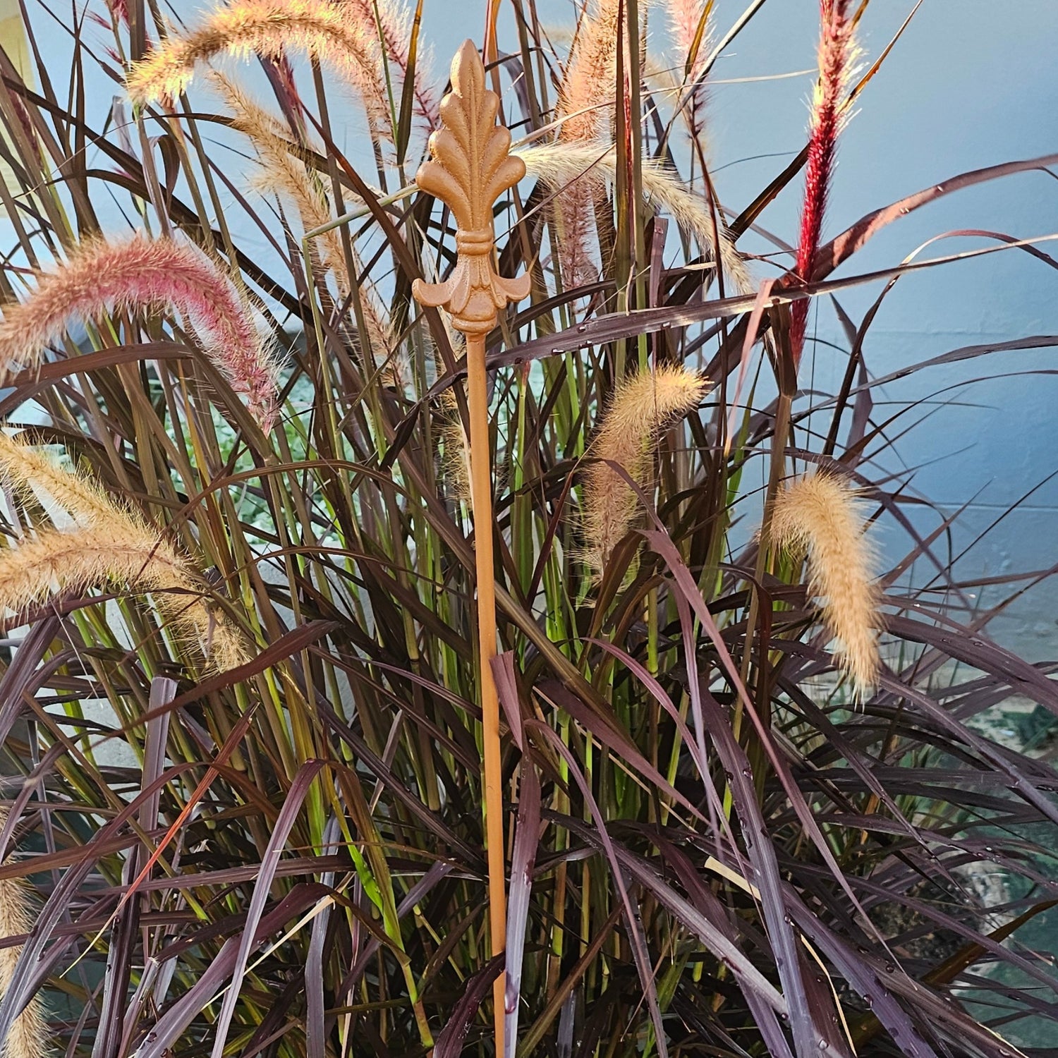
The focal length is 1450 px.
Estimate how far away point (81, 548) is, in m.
0.631
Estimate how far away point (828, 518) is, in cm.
61.9
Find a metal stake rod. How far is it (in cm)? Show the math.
Pixel: (471, 307)
Edges: (463, 48), (501, 1055)
Apparent size = √((501 - 463)² + (1055 - 48)²) = 1008 px
Real size ≈ 39.4 cm
Distance = focal length × real size / apparent size = 1450 × 39.4 / 1008 = 56.7 cm
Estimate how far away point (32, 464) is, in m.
0.671
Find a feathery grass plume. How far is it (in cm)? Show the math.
Pixel: (307, 202)
Edges: (218, 73), (391, 376)
Apparent size = √((391 - 218)² + (376 - 73)²) = 349 px
Real size ≈ 19.1 cm
Distance = focal length × real size / apparent size = 1450 × 19.1 / 349 = 79.4 cm
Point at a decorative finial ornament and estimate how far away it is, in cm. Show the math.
Pixel: (471, 197)
Edges: (469, 40), (473, 332)
Apparent size = √((473 - 469)² + (332 - 40)²) = 292 px
Real size ≈ 11.3 cm
Distance = focal length × real size / apparent size = 1450 × 11.3 / 292 = 56.1 cm
